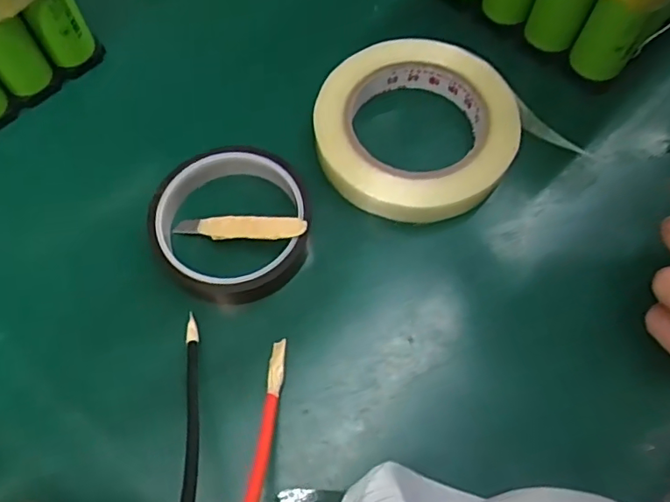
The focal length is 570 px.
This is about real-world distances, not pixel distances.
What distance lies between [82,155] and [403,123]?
0.214m

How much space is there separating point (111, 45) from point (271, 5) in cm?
12.4

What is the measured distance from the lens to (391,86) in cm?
37.1

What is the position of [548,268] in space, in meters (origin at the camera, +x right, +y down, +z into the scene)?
(0.126, 0.011, 0.346)

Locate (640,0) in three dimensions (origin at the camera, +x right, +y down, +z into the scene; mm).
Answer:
(165, -136, 320)

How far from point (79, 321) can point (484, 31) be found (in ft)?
1.067

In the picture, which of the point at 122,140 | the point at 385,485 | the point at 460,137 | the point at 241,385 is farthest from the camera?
the point at 122,140

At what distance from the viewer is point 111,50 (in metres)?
0.411

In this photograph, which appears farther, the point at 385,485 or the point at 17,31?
the point at 17,31

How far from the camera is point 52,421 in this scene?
28.8 centimetres

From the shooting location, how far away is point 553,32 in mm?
370

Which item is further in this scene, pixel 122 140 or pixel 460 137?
pixel 122 140

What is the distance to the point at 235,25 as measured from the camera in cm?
43.3

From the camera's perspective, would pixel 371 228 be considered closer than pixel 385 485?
No

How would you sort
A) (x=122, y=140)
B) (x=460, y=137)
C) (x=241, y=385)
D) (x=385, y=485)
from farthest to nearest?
(x=122, y=140)
(x=460, y=137)
(x=241, y=385)
(x=385, y=485)

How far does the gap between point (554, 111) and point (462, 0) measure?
0.103 meters

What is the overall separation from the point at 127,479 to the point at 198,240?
5.16 inches

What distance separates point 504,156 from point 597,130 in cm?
7.3

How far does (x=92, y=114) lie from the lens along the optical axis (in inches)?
15.08

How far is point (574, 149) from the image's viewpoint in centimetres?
34.7

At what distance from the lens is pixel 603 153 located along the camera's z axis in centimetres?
35.6

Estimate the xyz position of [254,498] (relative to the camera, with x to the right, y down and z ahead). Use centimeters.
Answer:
(-3.4, 10.3, 23.5)

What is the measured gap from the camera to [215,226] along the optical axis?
326 mm
